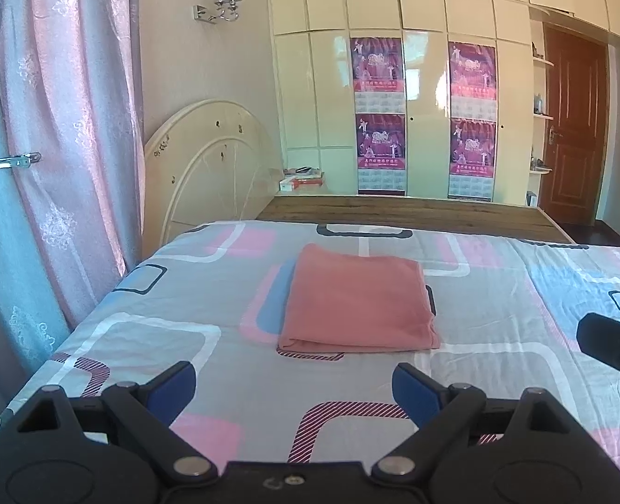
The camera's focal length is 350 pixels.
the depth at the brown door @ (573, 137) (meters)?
2.60 m
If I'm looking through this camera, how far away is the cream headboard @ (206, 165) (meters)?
1.47 m
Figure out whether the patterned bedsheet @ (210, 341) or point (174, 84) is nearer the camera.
the patterned bedsheet @ (210, 341)
